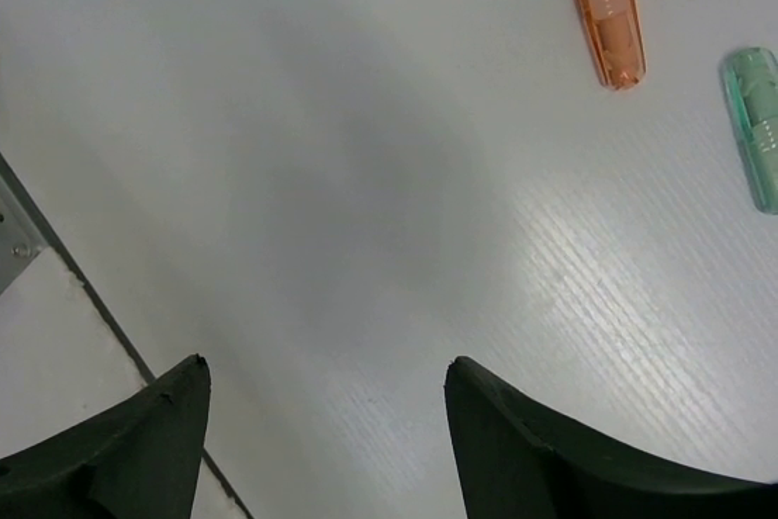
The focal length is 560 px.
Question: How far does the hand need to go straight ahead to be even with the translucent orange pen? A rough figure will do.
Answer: About 8 in, forward only.

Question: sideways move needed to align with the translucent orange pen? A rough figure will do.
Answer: I'd say 6 in right.

